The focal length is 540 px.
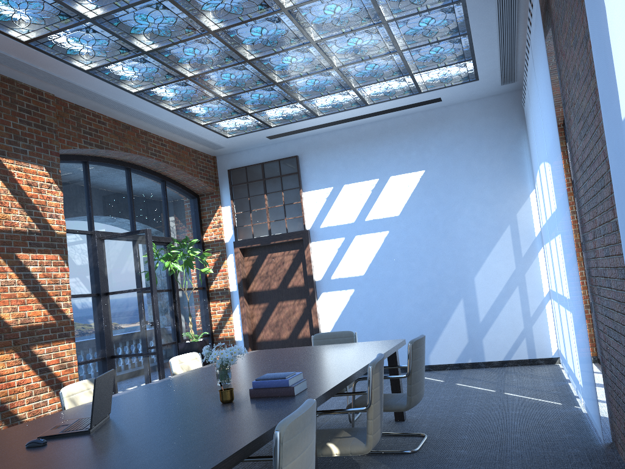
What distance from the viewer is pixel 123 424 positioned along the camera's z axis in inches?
116

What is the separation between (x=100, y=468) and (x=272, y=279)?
23.5 ft

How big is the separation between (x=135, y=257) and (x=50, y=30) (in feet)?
9.78

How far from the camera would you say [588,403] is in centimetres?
475

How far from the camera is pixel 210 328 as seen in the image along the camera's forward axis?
9.49 metres

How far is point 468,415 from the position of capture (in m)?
5.44

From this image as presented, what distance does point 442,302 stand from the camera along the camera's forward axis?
325 inches

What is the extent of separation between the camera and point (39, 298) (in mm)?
5675

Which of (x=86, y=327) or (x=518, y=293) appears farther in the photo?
(x=518, y=293)

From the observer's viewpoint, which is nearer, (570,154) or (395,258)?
(570,154)

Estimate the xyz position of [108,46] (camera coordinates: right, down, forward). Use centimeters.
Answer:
(-200, -205, 530)

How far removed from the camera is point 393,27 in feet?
18.3

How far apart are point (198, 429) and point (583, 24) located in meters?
3.00

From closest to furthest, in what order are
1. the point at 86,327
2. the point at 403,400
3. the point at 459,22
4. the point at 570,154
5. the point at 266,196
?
the point at 570,154, the point at 403,400, the point at 459,22, the point at 86,327, the point at 266,196

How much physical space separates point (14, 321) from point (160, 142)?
3.72 m

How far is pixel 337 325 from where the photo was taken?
28.9ft

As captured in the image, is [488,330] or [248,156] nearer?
[488,330]

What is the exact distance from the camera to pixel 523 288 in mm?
7856

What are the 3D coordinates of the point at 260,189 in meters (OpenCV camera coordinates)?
(-0.89, -1.15, 9.29)

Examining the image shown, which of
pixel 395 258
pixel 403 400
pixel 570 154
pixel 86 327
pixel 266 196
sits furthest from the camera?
pixel 266 196

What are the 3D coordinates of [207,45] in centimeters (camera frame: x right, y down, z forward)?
(-107, -214, 550)

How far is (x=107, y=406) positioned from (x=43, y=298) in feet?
10.2

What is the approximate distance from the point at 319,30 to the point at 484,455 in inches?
166
